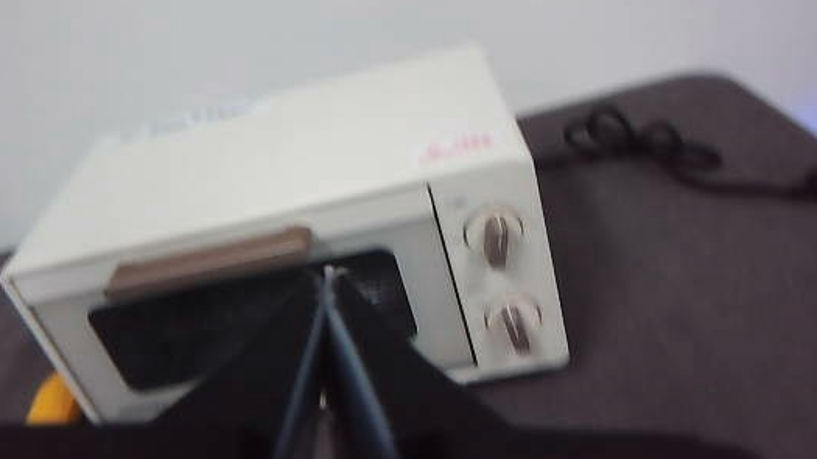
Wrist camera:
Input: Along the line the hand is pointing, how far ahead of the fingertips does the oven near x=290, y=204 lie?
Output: 28.7 centimeters
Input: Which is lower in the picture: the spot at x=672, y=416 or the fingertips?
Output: the spot at x=672, y=416
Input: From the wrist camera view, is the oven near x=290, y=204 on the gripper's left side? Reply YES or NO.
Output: YES
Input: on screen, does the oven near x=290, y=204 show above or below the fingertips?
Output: above
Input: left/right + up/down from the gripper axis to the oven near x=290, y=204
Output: left by 2.5 centimeters; down by 11.9 centimeters
